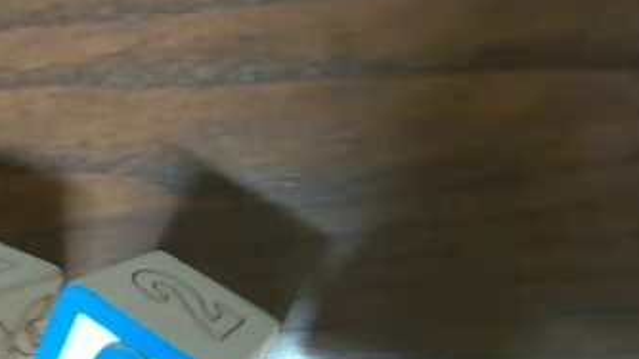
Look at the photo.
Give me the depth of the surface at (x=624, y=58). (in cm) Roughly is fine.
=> The camera is 10 cm from the surface at (x=624, y=58).
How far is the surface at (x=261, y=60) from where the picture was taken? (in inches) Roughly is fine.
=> Estimated at 4 in.
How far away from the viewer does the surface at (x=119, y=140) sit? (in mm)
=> That's 120 mm.
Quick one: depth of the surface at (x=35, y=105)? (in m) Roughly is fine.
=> Roughly 0.12 m.
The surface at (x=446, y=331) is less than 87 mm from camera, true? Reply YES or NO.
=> NO
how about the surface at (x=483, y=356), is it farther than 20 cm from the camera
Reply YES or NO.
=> NO
